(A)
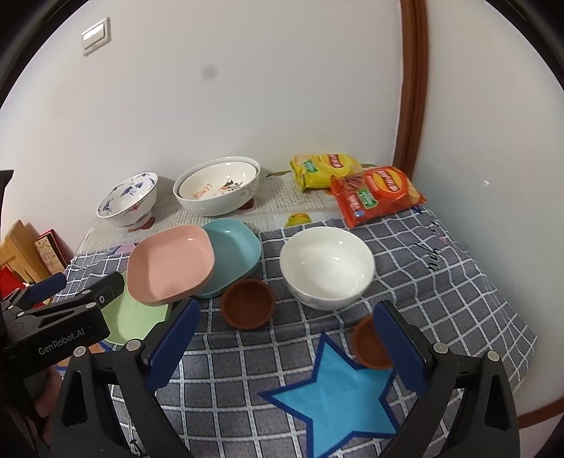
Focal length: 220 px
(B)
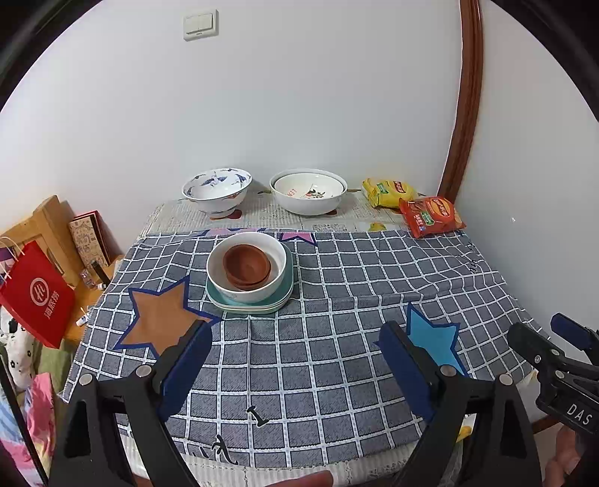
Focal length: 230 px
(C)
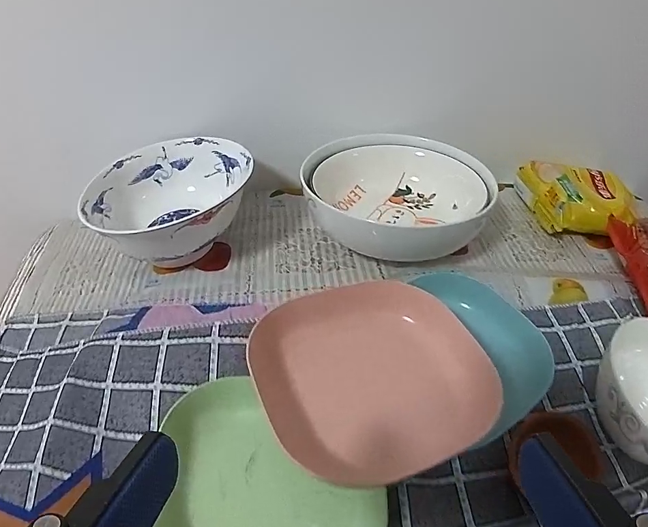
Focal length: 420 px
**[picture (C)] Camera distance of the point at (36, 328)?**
The point at (36, 328) lies at roughly 34.3 cm from the camera.

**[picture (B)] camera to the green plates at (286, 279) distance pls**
The camera depth at the green plates at (286, 279) is 35.8 cm.

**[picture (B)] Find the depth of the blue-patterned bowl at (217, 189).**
From the lens, the blue-patterned bowl at (217, 189) is about 60.6 cm away.

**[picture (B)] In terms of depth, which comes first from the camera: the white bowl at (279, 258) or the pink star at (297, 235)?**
In the comparison between the white bowl at (279, 258) and the pink star at (297, 235), the closer to the camera is the white bowl.

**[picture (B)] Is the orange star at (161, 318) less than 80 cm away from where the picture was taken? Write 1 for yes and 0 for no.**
1

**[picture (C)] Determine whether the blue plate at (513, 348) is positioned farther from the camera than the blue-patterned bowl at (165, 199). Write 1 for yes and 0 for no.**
0

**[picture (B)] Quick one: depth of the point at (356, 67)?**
Looking through the camera, the point at (356, 67) is about 44.9 cm away.

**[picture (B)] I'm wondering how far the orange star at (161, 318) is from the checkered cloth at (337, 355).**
Between the checkered cloth at (337, 355) and the orange star at (161, 318), the distance is 28.2 cm.

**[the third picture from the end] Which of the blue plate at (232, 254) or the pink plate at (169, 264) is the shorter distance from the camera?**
Looking at the blue plate at (232, 254) and the pink plate at (169, 264), what sits nearer the lens is the pink plate.

